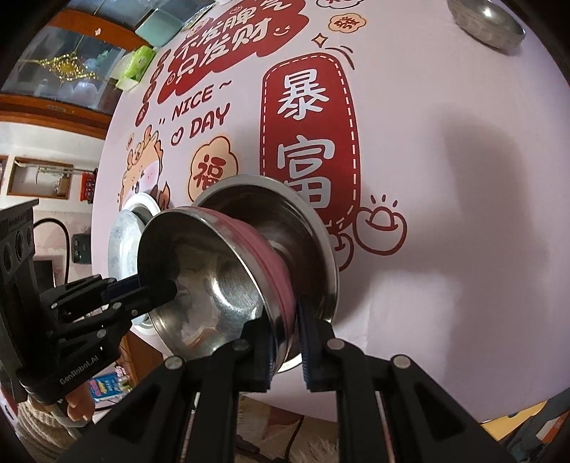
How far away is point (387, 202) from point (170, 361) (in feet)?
0.56

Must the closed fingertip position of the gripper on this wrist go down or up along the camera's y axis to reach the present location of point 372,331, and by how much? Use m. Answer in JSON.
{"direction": "down", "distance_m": 0.035}

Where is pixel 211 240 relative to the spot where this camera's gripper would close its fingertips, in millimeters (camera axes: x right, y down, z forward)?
(-54, -40, 19)

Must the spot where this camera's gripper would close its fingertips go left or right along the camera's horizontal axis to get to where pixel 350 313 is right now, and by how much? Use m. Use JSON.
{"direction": "right", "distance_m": 0.052}

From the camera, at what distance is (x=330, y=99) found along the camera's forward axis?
172 millimetres

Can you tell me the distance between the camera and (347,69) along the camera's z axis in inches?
6.39

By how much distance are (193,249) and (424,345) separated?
201 millimetres

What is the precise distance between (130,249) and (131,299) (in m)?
0.24

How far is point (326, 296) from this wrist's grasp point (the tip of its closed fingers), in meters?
0.02

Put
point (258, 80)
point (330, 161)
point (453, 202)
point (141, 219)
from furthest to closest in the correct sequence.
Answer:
1. point (141, 219)
2. point (258, 80)
3. point (330, 161)
4. point (453, 202)

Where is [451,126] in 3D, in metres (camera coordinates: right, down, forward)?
(0.142, -0.103, 0.126)

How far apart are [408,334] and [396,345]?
0.54 inches

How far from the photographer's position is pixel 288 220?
0.491 feet

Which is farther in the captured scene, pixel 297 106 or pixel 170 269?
pixel 297 106

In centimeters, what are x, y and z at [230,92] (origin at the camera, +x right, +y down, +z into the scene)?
(-7.2, -19.9, 22.6)

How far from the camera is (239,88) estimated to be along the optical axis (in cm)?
21.9

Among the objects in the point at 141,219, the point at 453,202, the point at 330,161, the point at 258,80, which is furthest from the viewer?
the point at 141,219

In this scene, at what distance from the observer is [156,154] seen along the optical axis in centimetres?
29.2

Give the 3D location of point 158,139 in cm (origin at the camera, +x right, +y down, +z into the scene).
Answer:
(-21.9, -18.0, 29.4)

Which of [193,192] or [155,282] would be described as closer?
[155,282]

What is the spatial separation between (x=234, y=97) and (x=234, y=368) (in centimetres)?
28.1

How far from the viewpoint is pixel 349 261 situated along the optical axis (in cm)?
16.9

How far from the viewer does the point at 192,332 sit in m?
0.15

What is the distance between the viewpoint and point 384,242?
157 mm

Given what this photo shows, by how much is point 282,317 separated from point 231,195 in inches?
4.07

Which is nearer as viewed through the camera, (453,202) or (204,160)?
(453,202)

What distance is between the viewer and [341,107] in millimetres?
168
